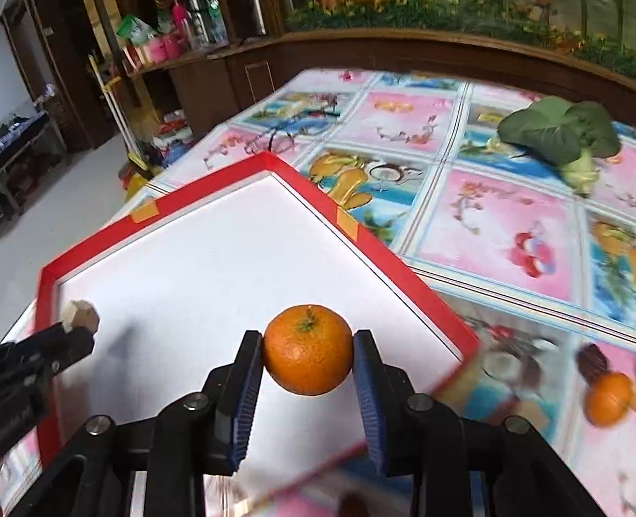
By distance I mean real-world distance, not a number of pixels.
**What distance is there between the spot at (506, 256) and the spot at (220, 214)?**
0.244 m

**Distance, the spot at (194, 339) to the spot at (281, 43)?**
1.338 m

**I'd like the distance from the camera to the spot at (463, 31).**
0.849 m

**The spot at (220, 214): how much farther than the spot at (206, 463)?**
0.231 m

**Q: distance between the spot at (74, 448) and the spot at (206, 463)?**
0.031 m

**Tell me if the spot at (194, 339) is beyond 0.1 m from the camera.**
yes

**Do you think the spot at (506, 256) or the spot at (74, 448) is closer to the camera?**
the spot at (74, 448)

